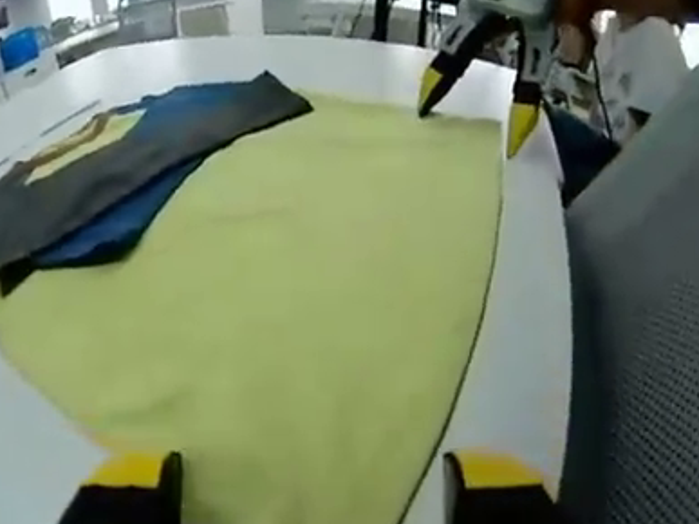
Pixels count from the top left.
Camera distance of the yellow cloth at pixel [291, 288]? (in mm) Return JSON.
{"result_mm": 179}
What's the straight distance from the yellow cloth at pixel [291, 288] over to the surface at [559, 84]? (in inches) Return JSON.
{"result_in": 95.2}
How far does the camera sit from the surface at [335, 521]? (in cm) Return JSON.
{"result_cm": 10.3}
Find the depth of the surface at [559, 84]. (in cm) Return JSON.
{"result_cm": 187.9}
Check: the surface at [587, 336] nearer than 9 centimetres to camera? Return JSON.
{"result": false}
